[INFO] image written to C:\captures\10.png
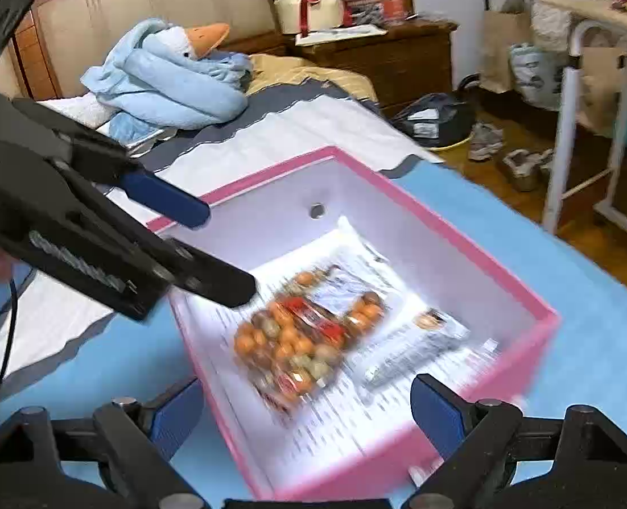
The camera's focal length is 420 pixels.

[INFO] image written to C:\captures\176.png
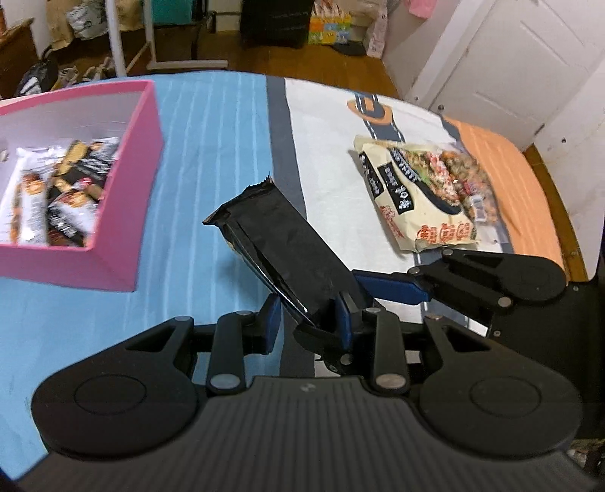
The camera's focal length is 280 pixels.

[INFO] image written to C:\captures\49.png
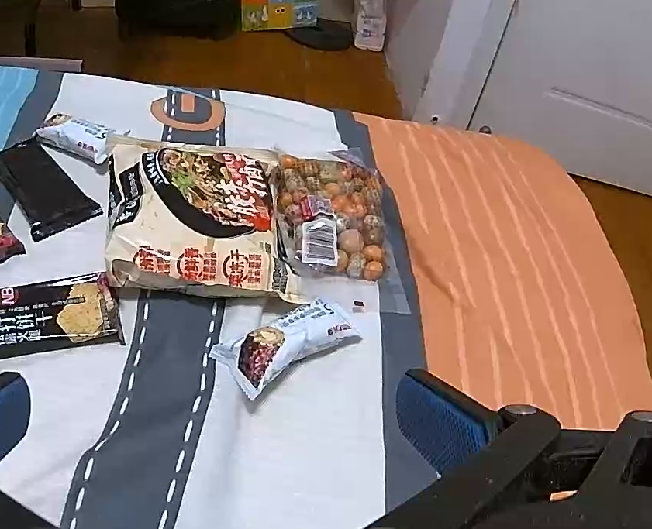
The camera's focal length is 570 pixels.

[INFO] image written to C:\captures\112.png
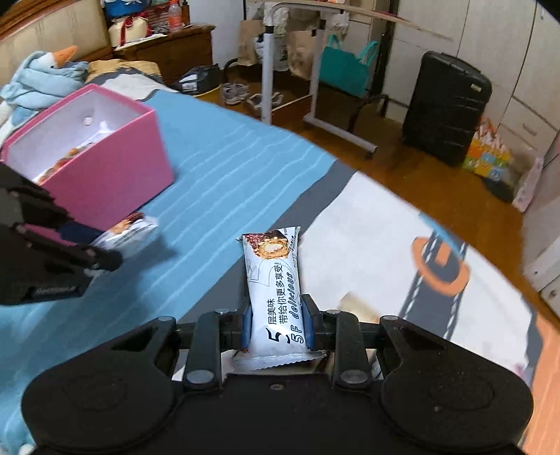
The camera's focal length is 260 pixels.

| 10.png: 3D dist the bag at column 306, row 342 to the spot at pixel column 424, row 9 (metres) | 1.518 |
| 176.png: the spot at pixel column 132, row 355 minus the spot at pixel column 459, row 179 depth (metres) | -0.326 |
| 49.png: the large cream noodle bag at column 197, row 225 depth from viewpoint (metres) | 0.414 |
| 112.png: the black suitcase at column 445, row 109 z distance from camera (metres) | 0.931 |
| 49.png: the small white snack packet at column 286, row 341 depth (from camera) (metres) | 0.378 |
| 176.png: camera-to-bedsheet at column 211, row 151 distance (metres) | 0.344 |
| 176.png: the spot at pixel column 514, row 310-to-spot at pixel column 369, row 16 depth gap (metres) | 1.205 |
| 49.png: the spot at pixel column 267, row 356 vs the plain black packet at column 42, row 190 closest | spot at pixel column 267, row 356 |
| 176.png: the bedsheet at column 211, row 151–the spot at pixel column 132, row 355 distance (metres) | 0.326 |
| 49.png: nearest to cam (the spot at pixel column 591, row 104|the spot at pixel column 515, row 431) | spot at pixel column 515, row 431 |
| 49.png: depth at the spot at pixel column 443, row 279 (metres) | 0.481 |
